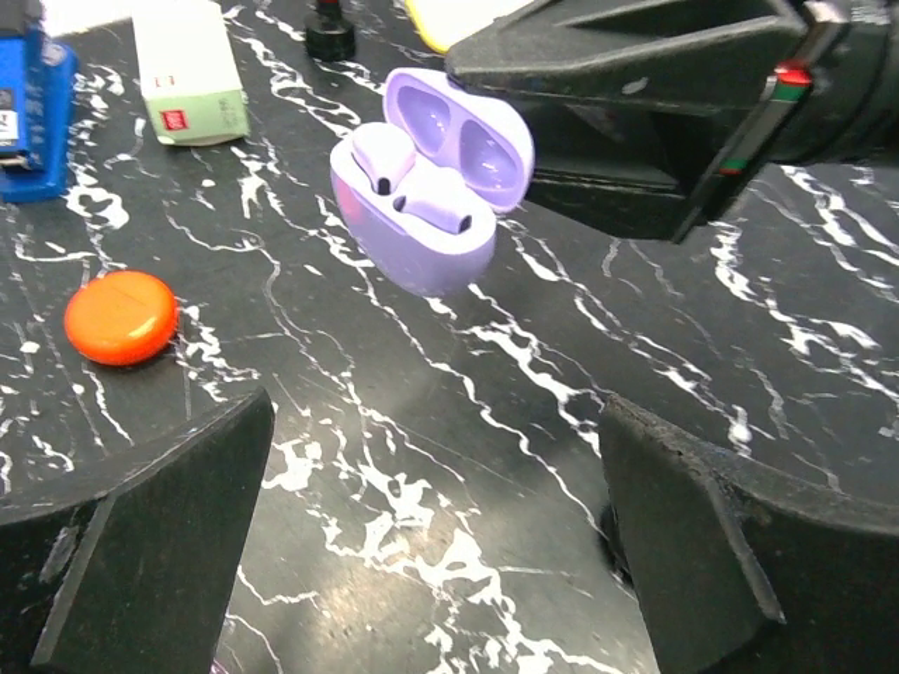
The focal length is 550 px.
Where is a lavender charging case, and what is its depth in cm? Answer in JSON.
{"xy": [469, 134], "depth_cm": 13.0}
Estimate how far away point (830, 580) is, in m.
0.061
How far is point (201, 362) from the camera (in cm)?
27.2
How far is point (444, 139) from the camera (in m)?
0.136
